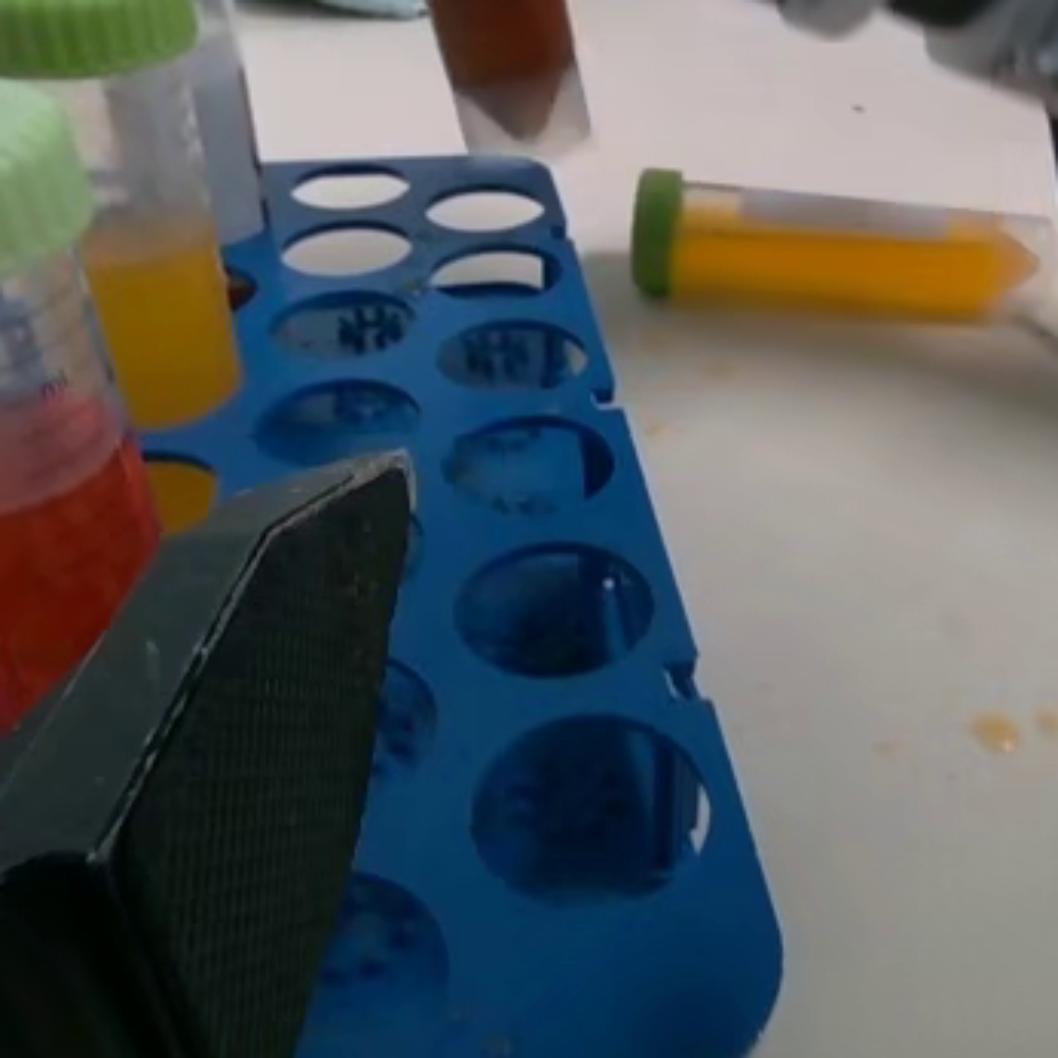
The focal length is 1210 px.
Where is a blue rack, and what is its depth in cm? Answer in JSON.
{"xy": [558, 934], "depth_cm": 12.6}
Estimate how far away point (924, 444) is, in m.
0.28
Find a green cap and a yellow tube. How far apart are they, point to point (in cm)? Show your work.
Green cap: at (81, 4), depth ~ 16.4 cm
Yellow tube: at (707, 246), depth ~ 32.8 cm
Difference across the image ~ 8.9 cm
Depth difference = 32.8 - 16.4 = 16.4 cm
Total distance = sqrt(difference across the image**2 + depth difference**2) = sqrt(8.9**2 + 16.4**2) = 18.7 cm
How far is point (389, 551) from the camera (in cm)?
9.5
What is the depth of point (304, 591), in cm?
7.9
